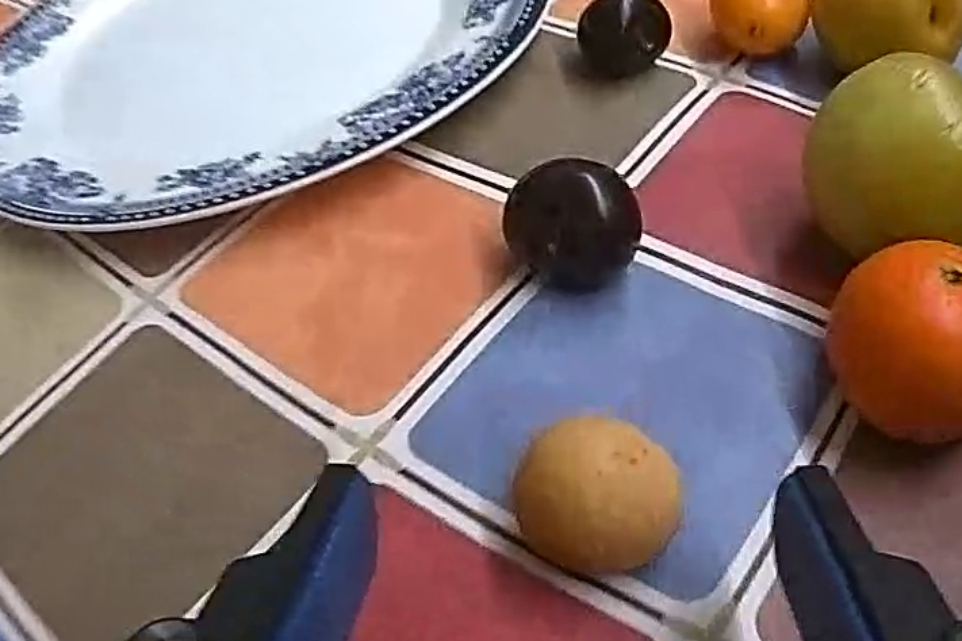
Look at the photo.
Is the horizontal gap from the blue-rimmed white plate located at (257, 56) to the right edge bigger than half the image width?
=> yes
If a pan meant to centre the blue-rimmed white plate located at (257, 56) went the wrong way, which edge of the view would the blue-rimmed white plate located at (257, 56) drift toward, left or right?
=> left
